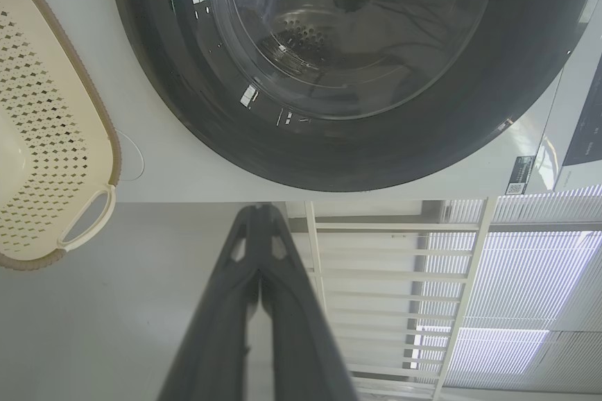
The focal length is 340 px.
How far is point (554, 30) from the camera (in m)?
0.295
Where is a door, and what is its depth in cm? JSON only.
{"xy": [157, 65], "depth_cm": 37.4}
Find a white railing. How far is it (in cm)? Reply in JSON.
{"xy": [379, 274], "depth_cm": 179.7}
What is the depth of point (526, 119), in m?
0.380
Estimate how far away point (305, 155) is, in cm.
42.0
